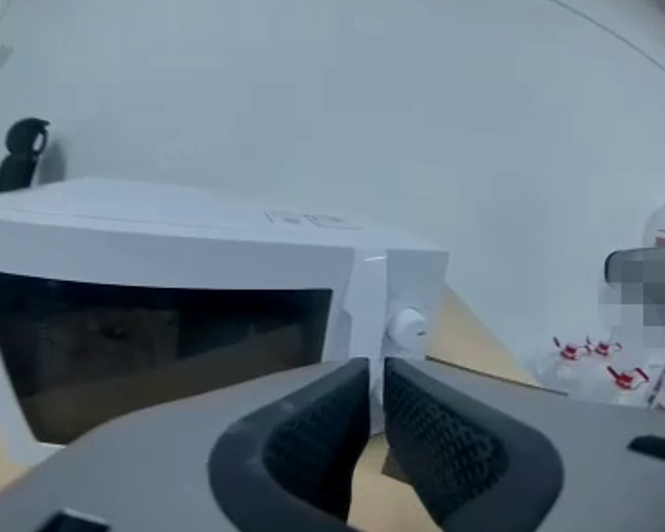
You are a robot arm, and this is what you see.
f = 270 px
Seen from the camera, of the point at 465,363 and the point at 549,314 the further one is the point at 549,314.
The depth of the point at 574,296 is 1094 mm.
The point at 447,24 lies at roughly 818 mm from the camera.
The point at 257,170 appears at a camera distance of 1053 mm.
